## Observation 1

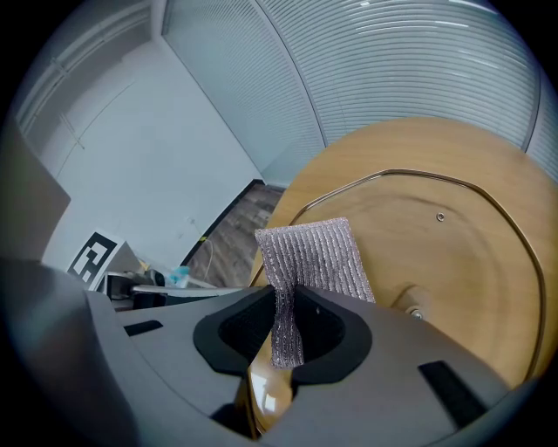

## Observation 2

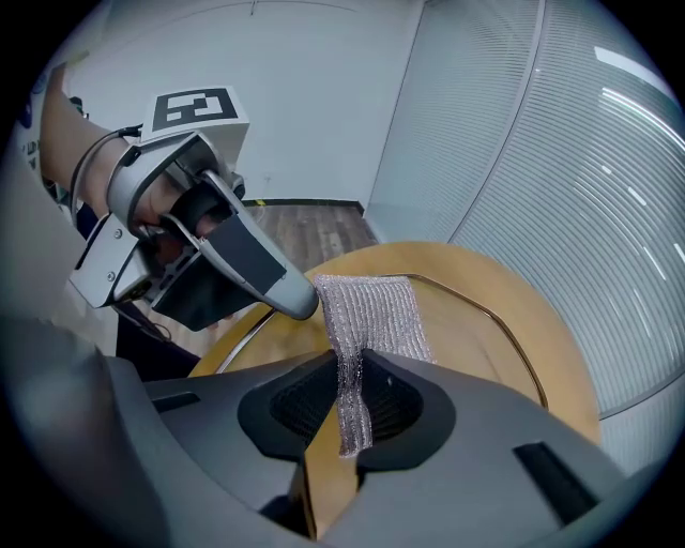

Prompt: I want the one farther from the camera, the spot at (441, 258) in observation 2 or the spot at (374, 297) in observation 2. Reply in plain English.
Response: Of the spot at (441, 258) in observation 2 and the spot at (374, 297) in observation 2, the camera is farther from the spot at (441, 258) in observation 2.

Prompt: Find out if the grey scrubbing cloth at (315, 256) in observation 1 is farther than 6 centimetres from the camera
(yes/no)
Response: Yes

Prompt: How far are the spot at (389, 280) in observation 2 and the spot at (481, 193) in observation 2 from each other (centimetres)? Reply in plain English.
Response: The distance of the spot at (389, 280) in observation 2 from the spot at (481, 193) in observation 2 is about 84.1 centimetres.

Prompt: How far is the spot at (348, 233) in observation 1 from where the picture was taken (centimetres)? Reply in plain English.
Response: The z-distance from the camera to the spot at (348, 233) in observation 1 is 12.3 centimetres.

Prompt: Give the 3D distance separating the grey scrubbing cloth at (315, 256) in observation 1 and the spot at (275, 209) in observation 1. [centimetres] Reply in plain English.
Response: The direct distance between the grey scrubbing cloth at (315, 256) in observation 1 and the spot at (275, 209) in observation 1 works out to 17.7 centimetres.

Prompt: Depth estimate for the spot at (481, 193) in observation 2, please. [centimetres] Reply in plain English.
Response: The distance between the lens and the spot at (481, 193) in observation 2 is 59.6 centimetres.

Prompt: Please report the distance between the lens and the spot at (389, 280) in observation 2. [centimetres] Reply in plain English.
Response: The spot at (389, 280) in observation 2 sits 13.2 centimetres from the camera.

